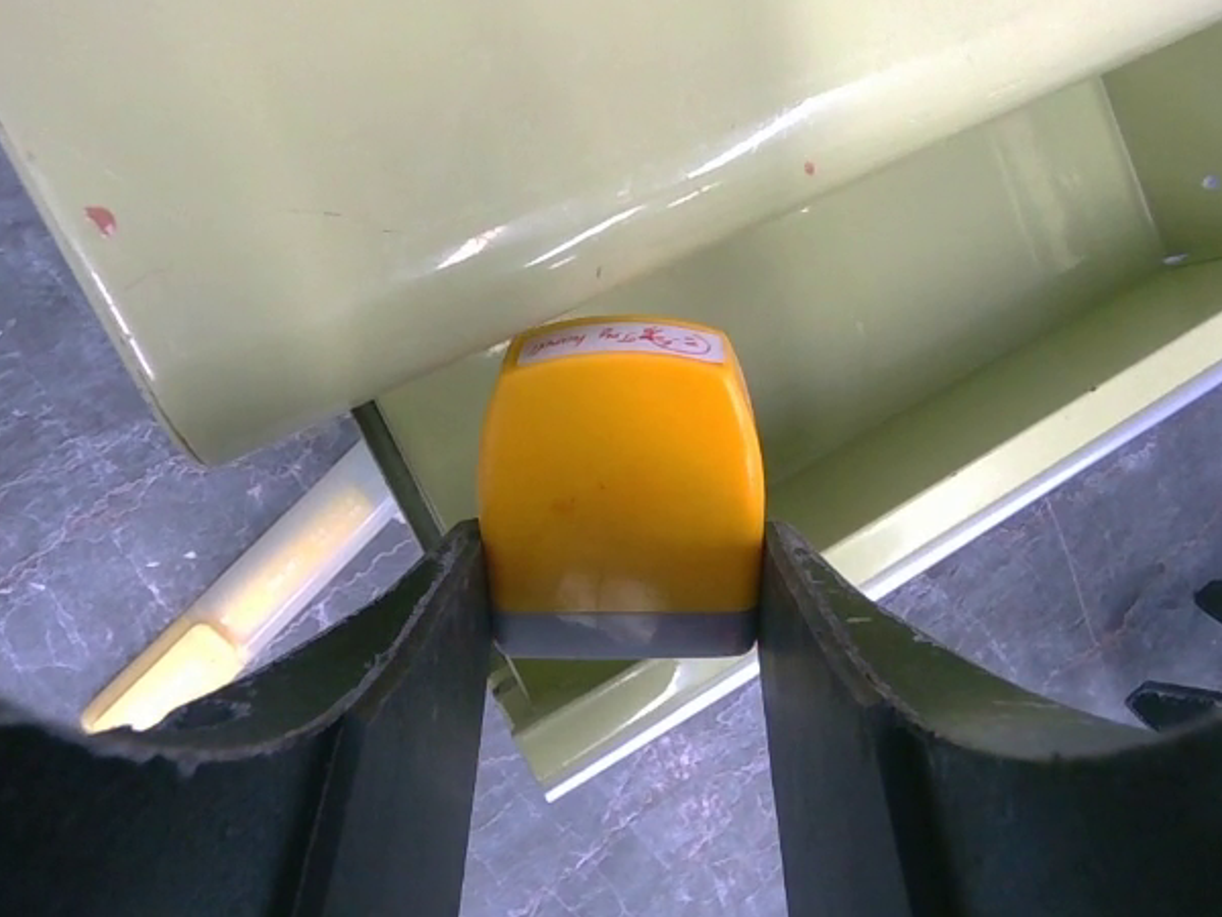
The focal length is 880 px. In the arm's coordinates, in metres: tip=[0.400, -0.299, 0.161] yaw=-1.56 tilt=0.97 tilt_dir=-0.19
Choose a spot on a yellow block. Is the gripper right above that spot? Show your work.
Yellow block: pixel (622, 483)
Spot straight below the gripper: (627, 544)
Gap right in the image ≈ -0.007 m
Gap up in the image ≈ 0.010 m
Image right, in the arm's axes = (cos(yaw), sin(yaw)) = (cos(-1.56), sin(-1.56)) = (0.011, -1.000)
Image up, in the arm's axes = (-sin(yaw), cos(yaw)) = (1.000, 0.011)
Move = gap right * image right + gap up * image up = -0.007 * (0.011, -1.000) + 0.010 * (1.000, 0.011) = (0.010, 0.007) m
New position = tip + move = (0.400, -0.299) + (0.010, 0.007) = (0.410, -0.292) m
Length of the move = sqrt(0.010^2 + 0.007^2) = 0.012 m
Lined up (within 0.02 m)? 0.012 < 0.02, so yes
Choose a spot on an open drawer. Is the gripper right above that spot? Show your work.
Open drawer: pixel (905, 351)
Spot straight below the gripper: (627, 544)
Gap right in the image ≈ 0.101 m
Gap up in the image ≈ 0.046 m
Image right, in the arm's axes = (cos(yaw), sin(yaw)) = (cos(-1.56), sin(-1.56)) = (0.011, -1.000)
Image up, in the arm's axes = (-sin(yaw), cos(yaw)) = (1.000, 0.011)
Move = gap right * image right + gap up * image up = 0.101 * (0.011, -1.000) + 0.046 * (1.000, 0.011) = (0.047, -0.100) m
New position = tip + move = (0.400, -0.299) + (0.047, -0.100) = (0.447, -0.399) m
Length of the move = sqrt(0.047^2 + (-0.100)^2) = 0.110 m
Lined up (within 0.02 m)? 0.110 >= 0.02, so no
